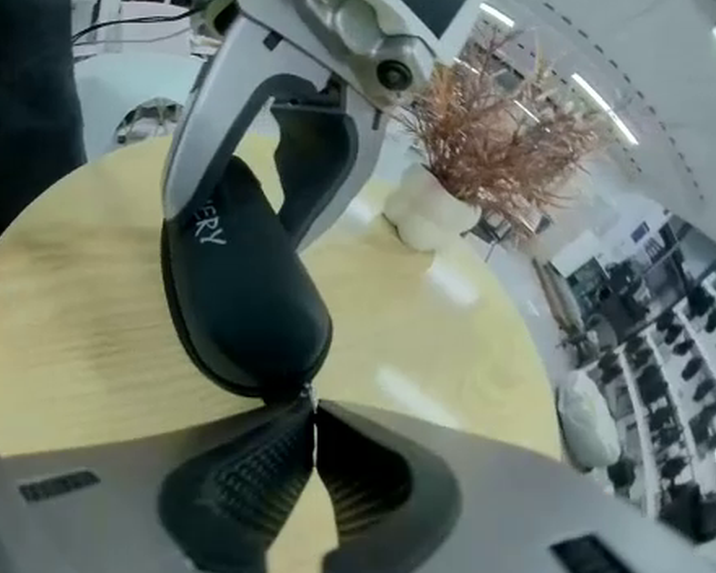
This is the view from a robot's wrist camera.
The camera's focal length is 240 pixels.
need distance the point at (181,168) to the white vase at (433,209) Close to 237mm.
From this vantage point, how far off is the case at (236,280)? Roughly 89mm.
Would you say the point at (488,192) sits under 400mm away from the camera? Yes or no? yes
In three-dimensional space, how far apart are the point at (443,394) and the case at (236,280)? roughly 182mm
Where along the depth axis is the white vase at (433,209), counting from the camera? Looks like 255mm.
